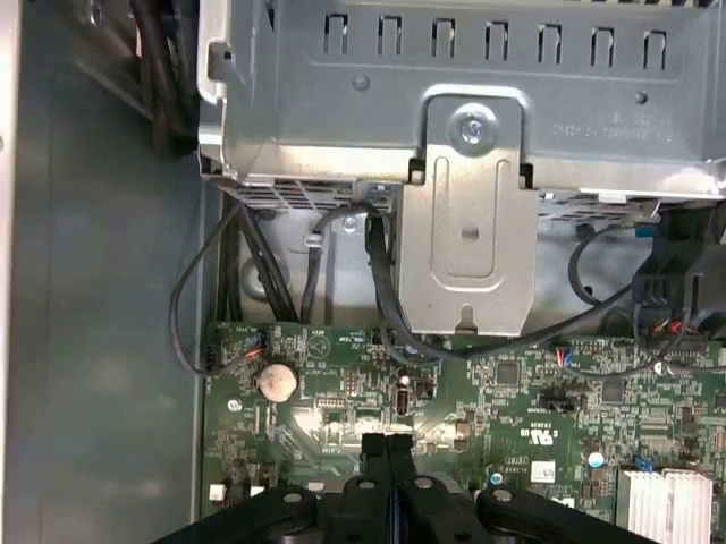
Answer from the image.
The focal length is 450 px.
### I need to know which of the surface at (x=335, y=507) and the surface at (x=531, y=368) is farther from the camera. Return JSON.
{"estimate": "surface at (x=531, y=368)"}

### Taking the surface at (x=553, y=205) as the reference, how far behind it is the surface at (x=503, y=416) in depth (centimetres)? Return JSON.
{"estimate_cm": 4.7}

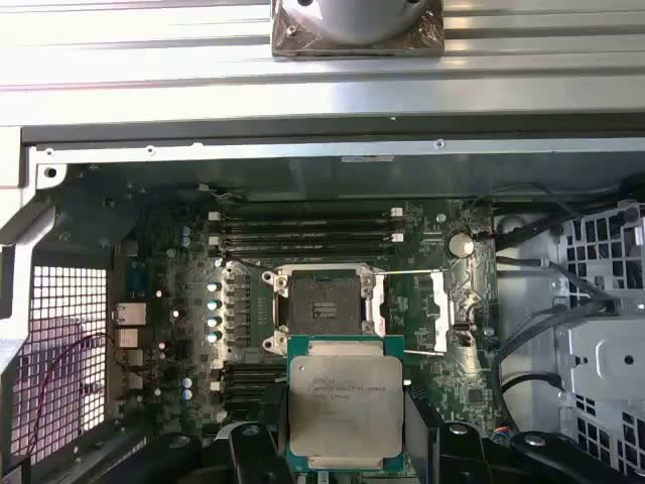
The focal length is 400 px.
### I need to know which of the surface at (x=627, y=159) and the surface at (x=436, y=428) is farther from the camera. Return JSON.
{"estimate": "surface at (x=627, y=159)"}

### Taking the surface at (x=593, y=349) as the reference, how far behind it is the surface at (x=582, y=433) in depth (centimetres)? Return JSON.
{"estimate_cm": 7.4}

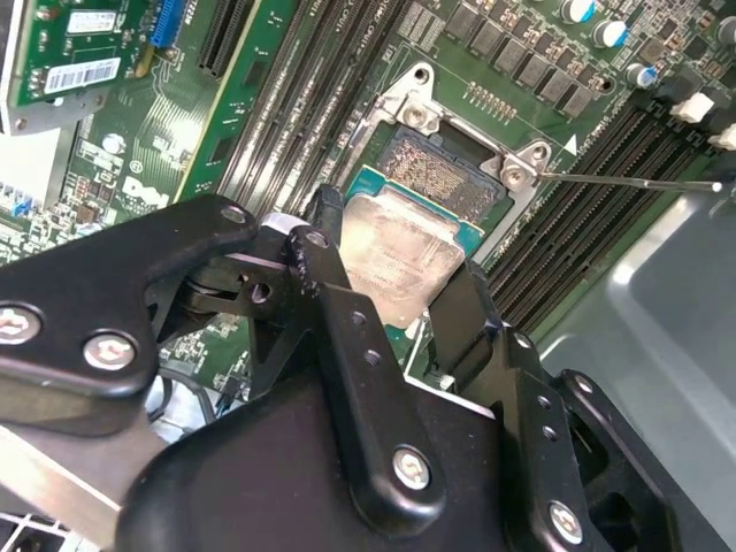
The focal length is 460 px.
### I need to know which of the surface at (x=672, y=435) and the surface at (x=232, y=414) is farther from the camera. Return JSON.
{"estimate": "surface at (x=672, y=435)"}

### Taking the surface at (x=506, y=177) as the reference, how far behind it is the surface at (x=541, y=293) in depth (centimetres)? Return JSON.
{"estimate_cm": 3.3}

